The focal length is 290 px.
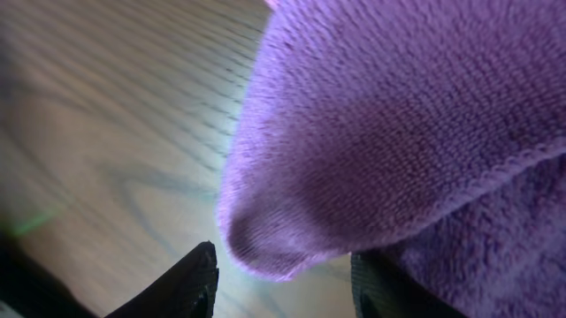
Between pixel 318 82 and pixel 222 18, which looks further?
pixel 222 18

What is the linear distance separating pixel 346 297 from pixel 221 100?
4.20 inches

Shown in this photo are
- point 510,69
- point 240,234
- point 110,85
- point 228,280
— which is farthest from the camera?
point 228,280

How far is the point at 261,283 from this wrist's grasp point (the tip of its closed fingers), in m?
0.07

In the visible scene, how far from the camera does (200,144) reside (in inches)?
5.26

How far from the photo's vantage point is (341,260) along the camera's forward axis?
128 mm

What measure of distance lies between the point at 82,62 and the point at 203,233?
0.11 metres

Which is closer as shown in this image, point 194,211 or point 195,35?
point 195,35

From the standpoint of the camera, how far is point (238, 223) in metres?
0.10

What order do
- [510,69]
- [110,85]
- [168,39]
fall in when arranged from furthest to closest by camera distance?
[110,85]
[168,39]
[510,69]

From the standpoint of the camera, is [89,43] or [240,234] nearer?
[240,234]

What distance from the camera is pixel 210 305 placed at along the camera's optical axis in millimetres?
92

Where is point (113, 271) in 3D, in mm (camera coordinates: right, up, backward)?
(-123, -84, -210)

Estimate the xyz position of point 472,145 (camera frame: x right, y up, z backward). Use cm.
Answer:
(4.5, 0.3, -6.7)

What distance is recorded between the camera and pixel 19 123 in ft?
0.60

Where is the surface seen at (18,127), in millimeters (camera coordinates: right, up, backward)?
(-172, 20, -186)

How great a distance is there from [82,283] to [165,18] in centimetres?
23.4

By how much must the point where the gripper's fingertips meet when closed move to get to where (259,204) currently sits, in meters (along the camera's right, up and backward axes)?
(-0.006, 0.020, 0.003)

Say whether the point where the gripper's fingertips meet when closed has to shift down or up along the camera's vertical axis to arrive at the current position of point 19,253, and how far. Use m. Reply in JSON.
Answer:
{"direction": "down", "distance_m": 0.054}

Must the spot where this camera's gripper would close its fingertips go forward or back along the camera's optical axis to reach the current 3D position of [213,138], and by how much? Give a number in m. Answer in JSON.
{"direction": "forward", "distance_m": 0.035}

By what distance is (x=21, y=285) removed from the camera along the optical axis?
0.851ft

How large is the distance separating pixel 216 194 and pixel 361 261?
80 mm

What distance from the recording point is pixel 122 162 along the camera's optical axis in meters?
0.16

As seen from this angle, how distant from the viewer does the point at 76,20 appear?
0.13 m

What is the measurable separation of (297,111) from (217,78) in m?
0.05

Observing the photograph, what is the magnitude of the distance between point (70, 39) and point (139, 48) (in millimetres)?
44

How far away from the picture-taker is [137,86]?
0.13m
